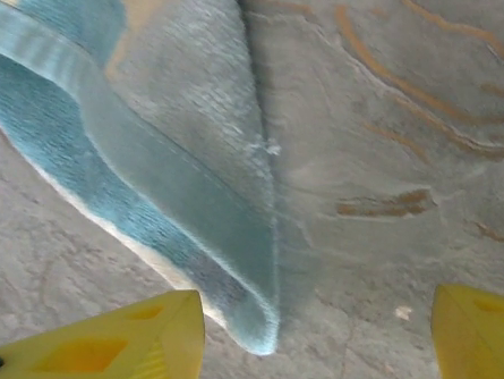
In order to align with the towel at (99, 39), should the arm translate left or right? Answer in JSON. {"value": "left"}
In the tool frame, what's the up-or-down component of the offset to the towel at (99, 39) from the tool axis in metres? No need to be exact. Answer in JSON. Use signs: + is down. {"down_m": -0.05}
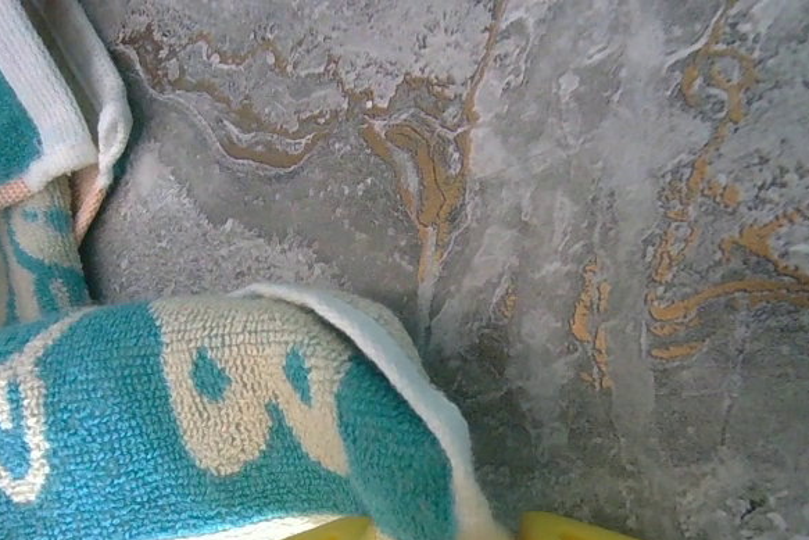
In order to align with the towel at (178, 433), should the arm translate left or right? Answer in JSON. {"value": "left"}
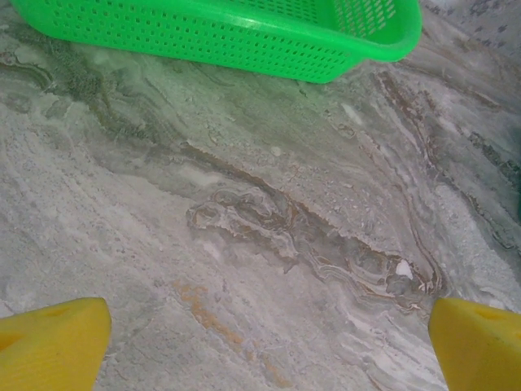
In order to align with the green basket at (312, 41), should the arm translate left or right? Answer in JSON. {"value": "right"}
